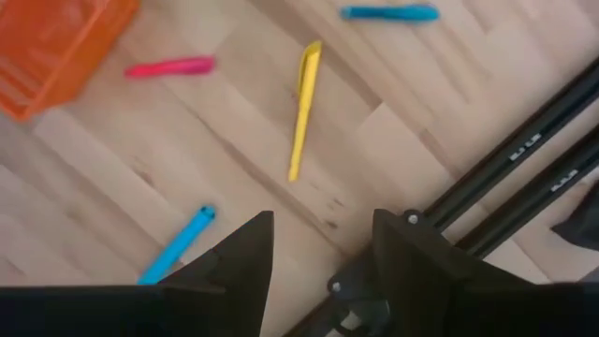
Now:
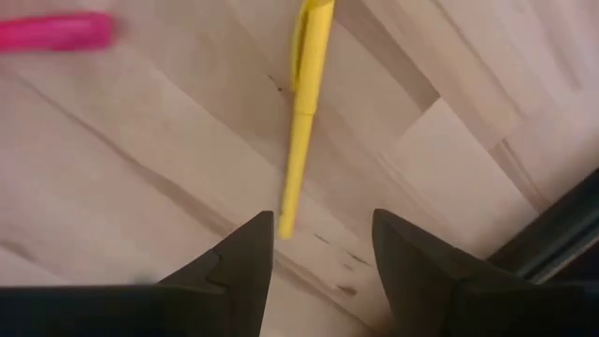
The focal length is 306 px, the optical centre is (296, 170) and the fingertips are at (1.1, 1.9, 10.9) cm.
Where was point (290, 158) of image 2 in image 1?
[296, 134]
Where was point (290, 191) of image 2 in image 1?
[295, 152]
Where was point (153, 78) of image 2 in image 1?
[230, 90]
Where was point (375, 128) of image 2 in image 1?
[345, 119]
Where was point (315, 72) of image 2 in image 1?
[310, 87]
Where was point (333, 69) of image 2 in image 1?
[320, 86]
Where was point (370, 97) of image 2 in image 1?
[341, 101]
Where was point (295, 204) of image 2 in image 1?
[298, 160]
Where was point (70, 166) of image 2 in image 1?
[183, 134]
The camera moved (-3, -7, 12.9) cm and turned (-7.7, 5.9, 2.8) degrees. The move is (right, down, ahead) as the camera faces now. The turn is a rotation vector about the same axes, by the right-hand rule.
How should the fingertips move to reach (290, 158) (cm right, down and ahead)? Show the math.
In image 1: (296, 134)
Lens distortion: small
Corrected for the turn = (296, 134) rotated by (7.7, -5.9, -2.8) degrees = (261, 92)
Disparity in y = 92 − 158 = -66 px
Pixels from centre = 92 − 170 = -78 px
Depth = (focal length × move down − pixels from centre × move ahead) ÷ disparity = (306 × (-7) − (-78) × 12.9) ÷ (-66) = (-2142 − (-1006.2)) ÷ (-66) = -1135.8 ÷ (-66) = 17.2 cm
Right of the camera = (x − centre x) × depth ÷ focal length = (290 − 296) × 17.2 ÷ 306 = -0.3 cm
Down from the camera = (y − centre y) × depth ÷ focal length = (158 − 170) × 17.2 ÷ 306 = -0.7 cm
From the fingertips = (right, down, depth) − fingertips = (-0.3, -0.7, 17.2) − (1.1, 1.9, 10.9) = (-1.4, -2.6, 6.3) cm
Between the fingers? no
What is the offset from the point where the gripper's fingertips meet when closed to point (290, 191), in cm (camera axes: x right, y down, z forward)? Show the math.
In image 1: (295, 152)
Lens distortion: small
Corrected for the turn = (295, 152) rotated by (7.7, -5.9, -2.8) degrees = (261, 111)
Disparity in y = 111 − 191 = -80 px
Pixels from centre = 111 − 170 = -59 px
Depth = (focal length × move down − pixels from centre × move ahead) ÷ disparity = (306 × (-7) − (-59) × 12.9) ÷ (-80) = (-2142 − (-761.1)) ÷ (-80) = -1380.9 ÷ (-80) = 17.3 cm
Right of the camera = (x − centre x) × depth ÷ focal length = (290 − 296) × 17.3 ÷ 306 = -0.3 cm
Down from the camera = (y − centre y) × depth ÷ focal length = (191 − 170) × 17.3 ÷ 306 = 1.2 cm
From the fingertips = (right, down, depth) − fingertips = (-0.3, 1.2, 17.3) − (1.1, 1.9, 10.9) = (-1.4, -0.7, 6.4) cm
Between the fingers? no
